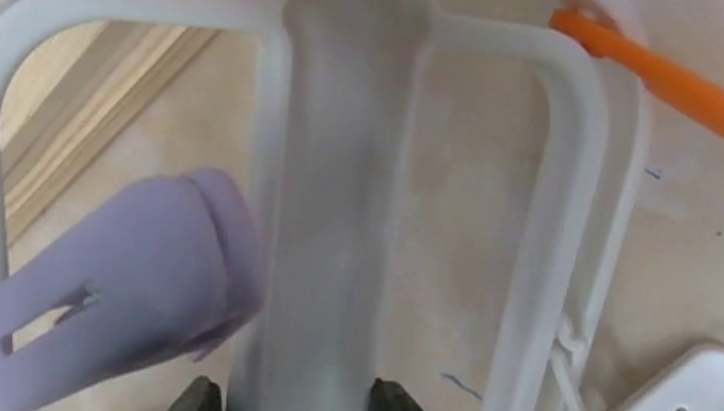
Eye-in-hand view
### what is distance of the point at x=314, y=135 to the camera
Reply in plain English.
Somewhere near 12.1 cm.

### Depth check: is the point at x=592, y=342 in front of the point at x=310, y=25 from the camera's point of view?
No

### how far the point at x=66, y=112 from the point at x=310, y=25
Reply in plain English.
approx 10.9 cm

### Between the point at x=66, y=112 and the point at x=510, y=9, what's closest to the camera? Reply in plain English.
The point at x=510, y=9.

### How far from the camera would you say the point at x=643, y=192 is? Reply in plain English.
The depth is 16.3 cm.

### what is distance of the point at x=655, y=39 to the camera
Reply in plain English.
About 15.8 cm from the camera.

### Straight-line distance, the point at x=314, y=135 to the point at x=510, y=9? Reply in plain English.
Roughly 6.6 cm in a straight line.

